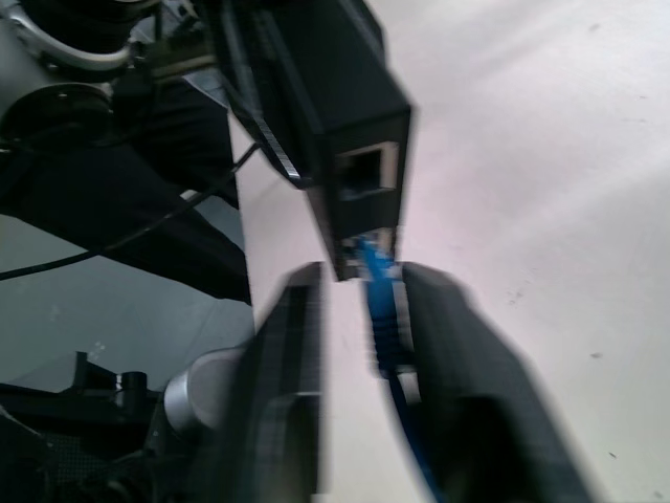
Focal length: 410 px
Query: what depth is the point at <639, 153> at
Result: approx. 177 mm
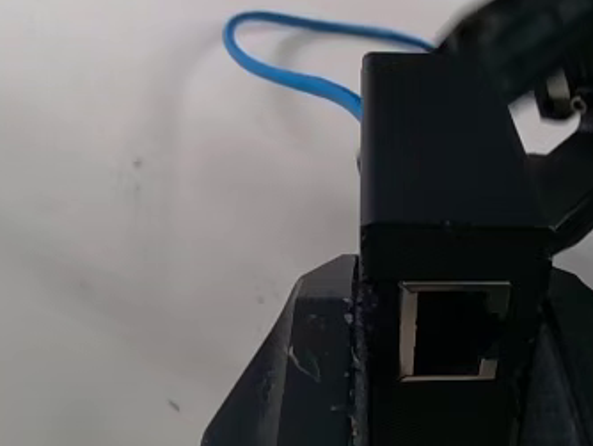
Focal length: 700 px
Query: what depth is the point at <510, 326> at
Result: approx. 75 mm
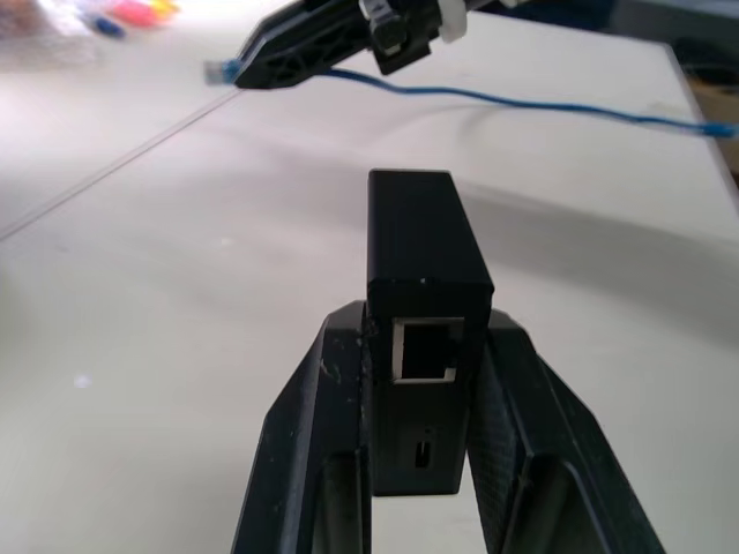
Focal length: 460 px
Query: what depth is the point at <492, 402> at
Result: approx. 71 mm
